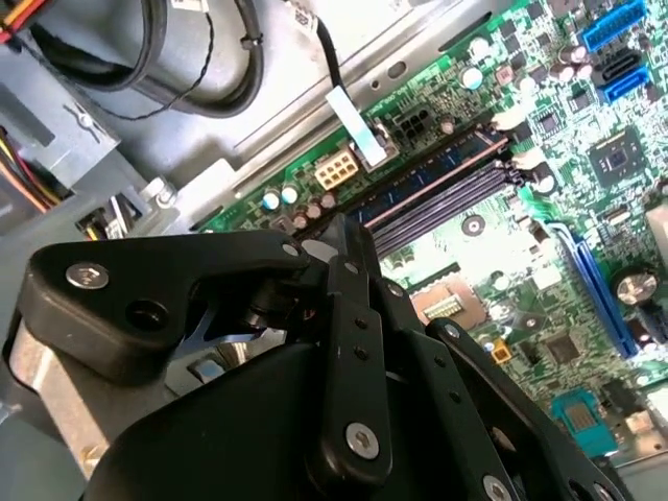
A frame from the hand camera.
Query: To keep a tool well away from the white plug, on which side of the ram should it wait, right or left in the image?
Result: right
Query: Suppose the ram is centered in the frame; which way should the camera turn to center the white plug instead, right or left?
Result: left
